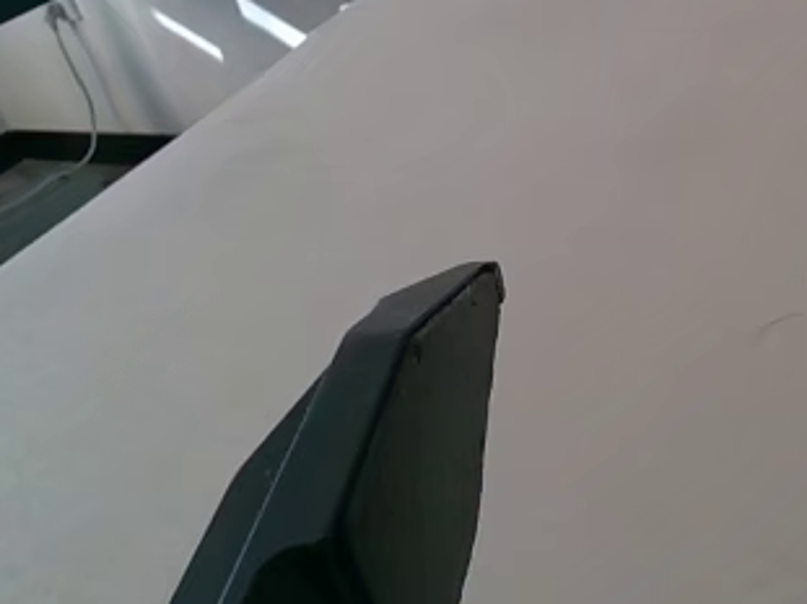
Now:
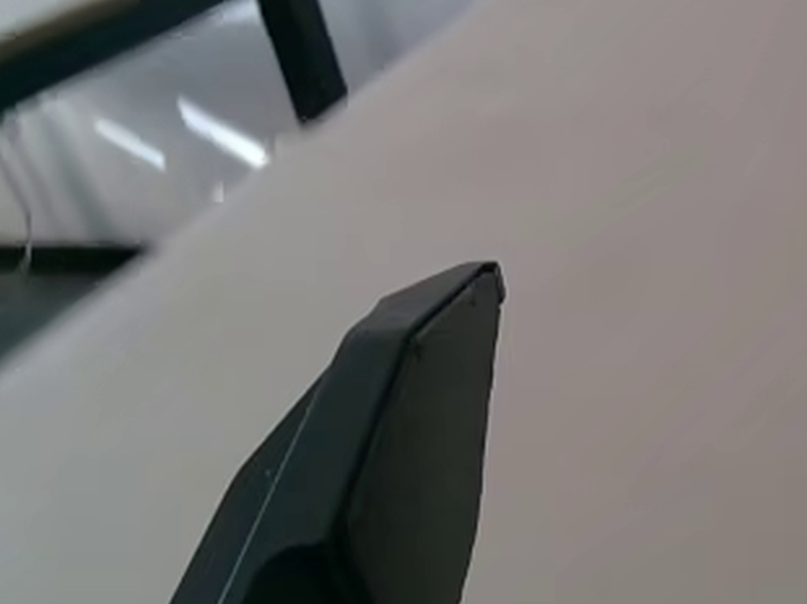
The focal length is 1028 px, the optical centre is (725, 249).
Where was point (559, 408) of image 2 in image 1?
[625, 270]
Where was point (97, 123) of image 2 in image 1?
[154, 11]
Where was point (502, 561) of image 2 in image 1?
[568, 416]
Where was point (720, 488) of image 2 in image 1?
[792, 352]
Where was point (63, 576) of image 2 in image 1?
[133, 417]
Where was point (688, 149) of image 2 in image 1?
[758, 21]
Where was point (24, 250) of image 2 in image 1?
[90, 137]
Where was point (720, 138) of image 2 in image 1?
[790, 11]
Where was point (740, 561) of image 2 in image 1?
out of view
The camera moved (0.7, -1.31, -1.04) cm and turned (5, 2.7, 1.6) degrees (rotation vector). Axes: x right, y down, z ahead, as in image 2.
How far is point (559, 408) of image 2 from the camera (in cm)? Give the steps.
Match in image 1: (625, 270)
Lens distortion: small
With the camera's turn undone = (625, 270) rotated by (-5, -2.7, -1.6) degrees = (577, 364)
Disparity in y = 364 - 408 = -44 px
Pixels from centre = 364 - 249 = 115 px
Depth = (focal length * move down - pixels from centre * move ahead) / disparity = (1028 * (-1.31) - 115 * (-1.04)) / (-44) = (-1346.68 - (-119.6)) / (-44) = -1227.08 / (-44) = 27.9 cm
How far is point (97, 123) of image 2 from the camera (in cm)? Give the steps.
Match in image 1: (154, 11)
Lens distortion: too large to triangulate
Estimated depth ~ 207.0 cm
